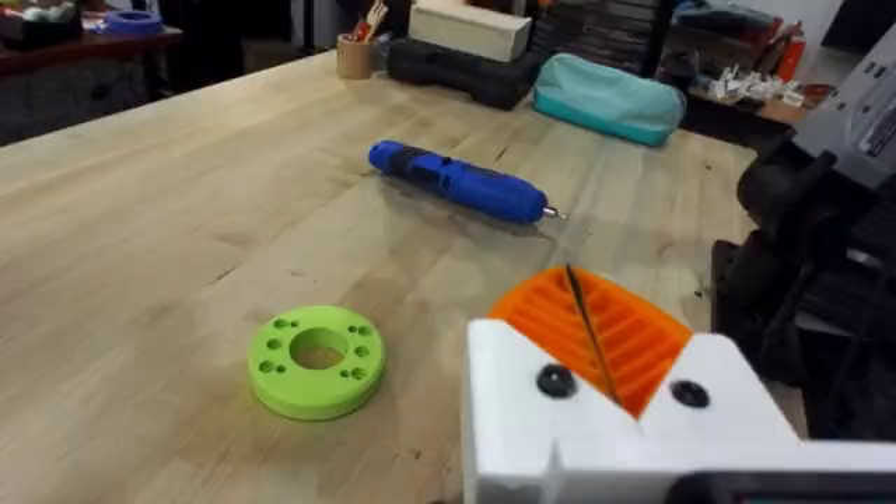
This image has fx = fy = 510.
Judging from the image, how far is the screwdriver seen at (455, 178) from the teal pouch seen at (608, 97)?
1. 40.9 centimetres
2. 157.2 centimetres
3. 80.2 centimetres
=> 1
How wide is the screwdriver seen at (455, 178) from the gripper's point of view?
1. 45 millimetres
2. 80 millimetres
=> 1
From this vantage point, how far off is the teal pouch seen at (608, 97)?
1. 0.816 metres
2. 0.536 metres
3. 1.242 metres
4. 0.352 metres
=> 1
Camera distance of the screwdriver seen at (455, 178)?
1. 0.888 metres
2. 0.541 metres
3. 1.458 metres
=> 2
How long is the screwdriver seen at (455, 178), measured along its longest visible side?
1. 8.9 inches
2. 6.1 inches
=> 1
